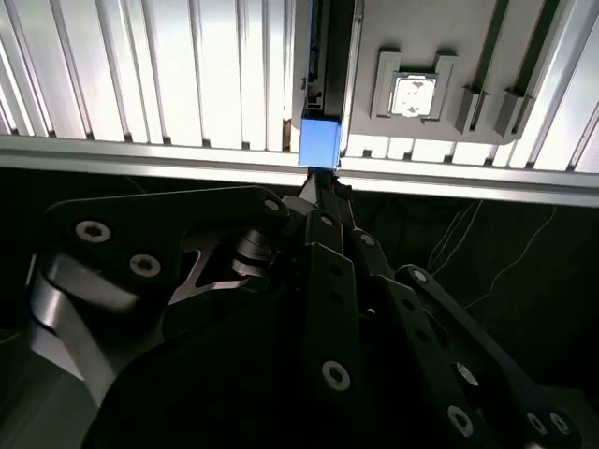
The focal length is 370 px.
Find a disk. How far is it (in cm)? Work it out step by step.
Position in the image: (319, 141)
Edges: (299, 141), (339, 144)
Size in pixels = √((339 − 299)² + (144 − 141)²) = 40 px
True size ≈ 2.1 cm
Distance = focal length × true size / size in pixels = 370 × 2.1 / 40 = 19.4 cm
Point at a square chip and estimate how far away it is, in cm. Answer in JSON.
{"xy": [413, 96], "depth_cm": 31.2}
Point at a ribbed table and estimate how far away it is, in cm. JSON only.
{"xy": [139, 74], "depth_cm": 33.5}
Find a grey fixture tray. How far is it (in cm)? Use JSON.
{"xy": [413, 28], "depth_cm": 29.4}
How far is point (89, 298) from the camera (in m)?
0.07
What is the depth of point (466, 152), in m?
0.36
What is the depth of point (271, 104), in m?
0.34
